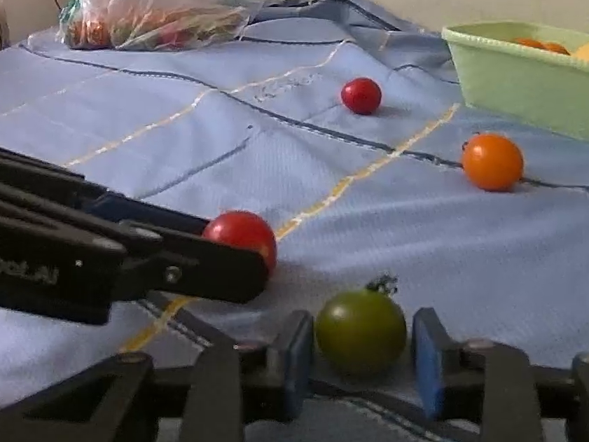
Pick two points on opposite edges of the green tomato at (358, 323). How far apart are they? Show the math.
Physical size ≈ 2.6 cm
Edges: (350, 289), (372, 378)
Size in pixels = √((372 − 350)² + (378 − 289)²) = 92 px
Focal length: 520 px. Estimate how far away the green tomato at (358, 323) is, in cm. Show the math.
Distance from the camera = focal length × physical size ÷ size in pixels = 520 × 2.6 ÷ 92 = 14.7 cm
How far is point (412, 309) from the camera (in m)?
0.176
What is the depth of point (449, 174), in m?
0.263
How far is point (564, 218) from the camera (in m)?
0.225
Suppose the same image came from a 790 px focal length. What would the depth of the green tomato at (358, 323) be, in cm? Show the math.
Distance from the camera = focal length × physical size ÷ size in pixels = 790 × 2.6 ÷ 92 = 22.3 cm
